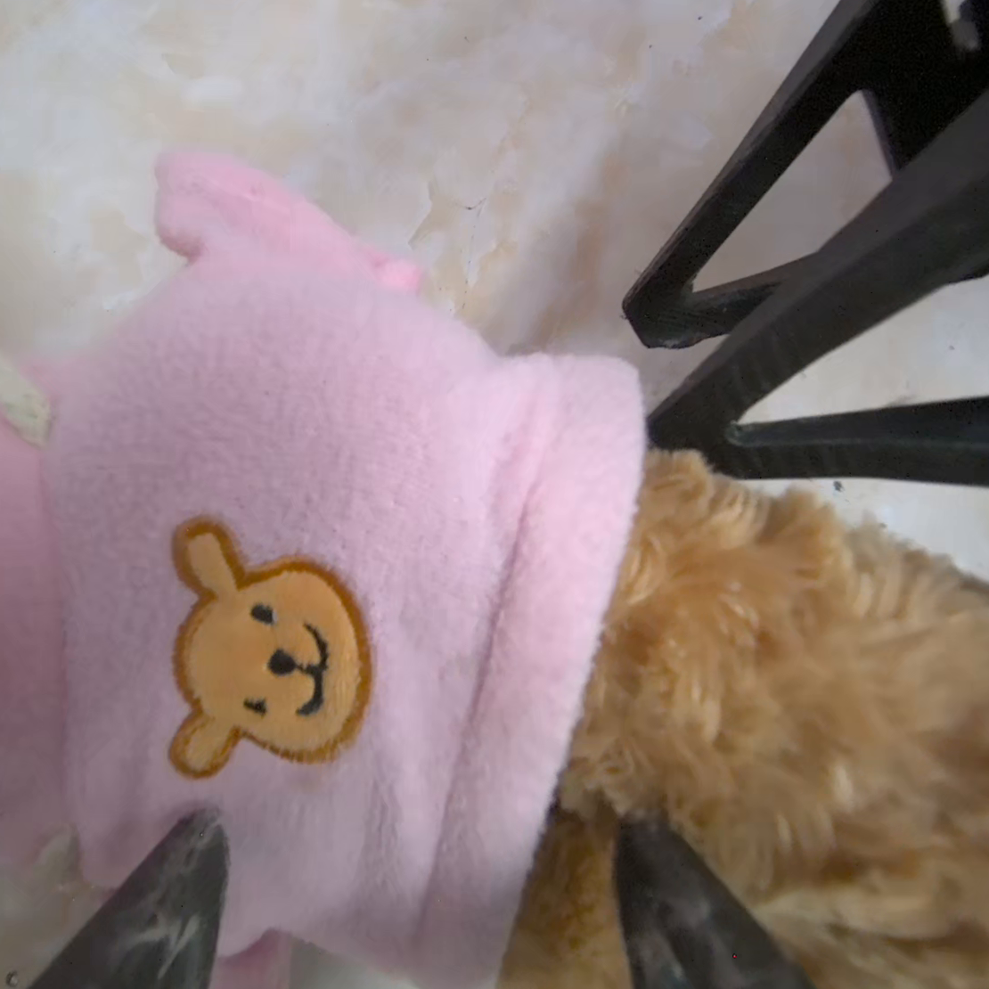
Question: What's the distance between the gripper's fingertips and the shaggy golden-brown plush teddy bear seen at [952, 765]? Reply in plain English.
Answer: Measured from the fingertips, the shaggy golden-brown plush teddy bear seen at [952, 765] is 7.4 cm away.

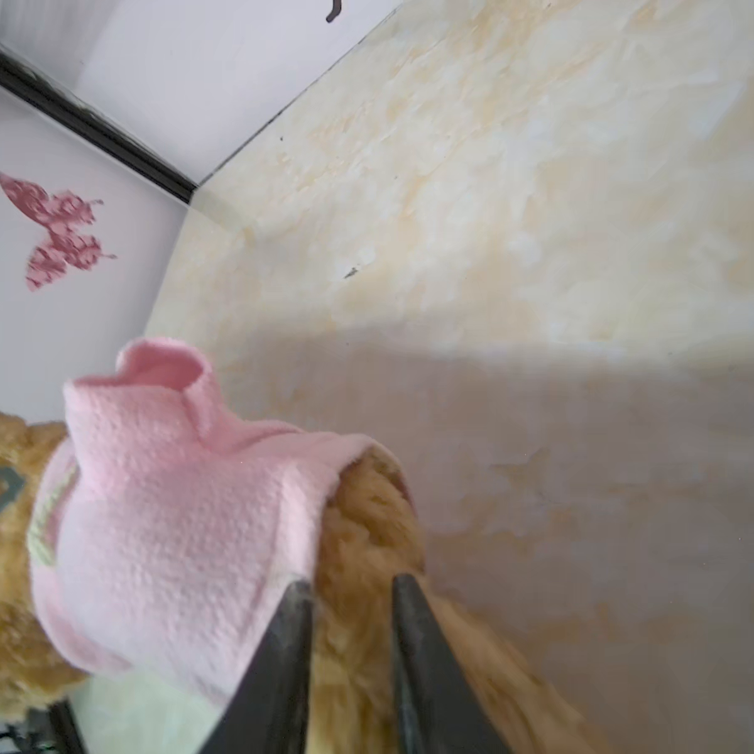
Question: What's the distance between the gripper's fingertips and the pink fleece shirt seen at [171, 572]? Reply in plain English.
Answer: Measured from the fingertips, the pink fleece shirt seen at [171, 572] is 4.3 cm away.

